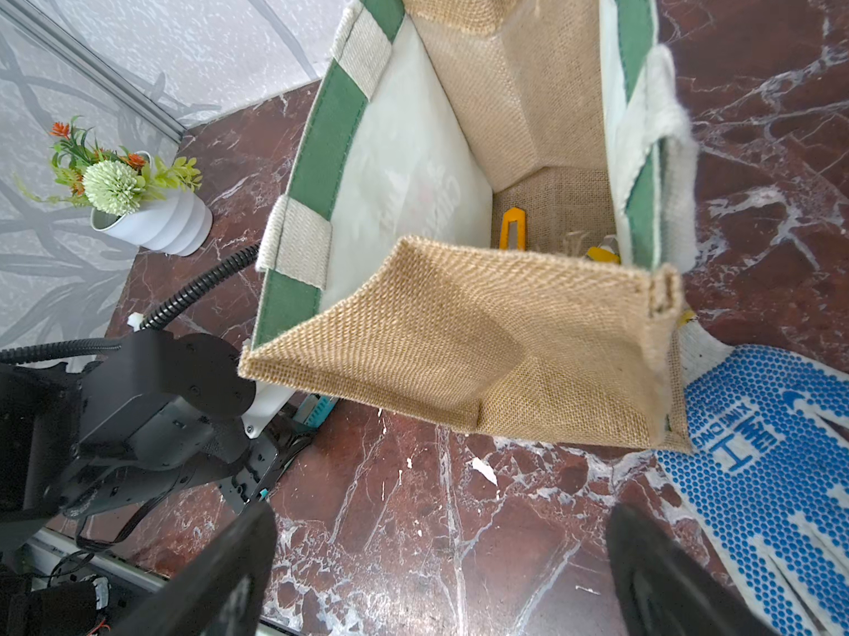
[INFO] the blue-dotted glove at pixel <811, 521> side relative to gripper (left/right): Right.
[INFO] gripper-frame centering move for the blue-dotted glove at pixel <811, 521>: 23.4 cm right / 13.0 cm down.
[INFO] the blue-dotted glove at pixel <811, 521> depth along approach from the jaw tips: 9.3 cm.
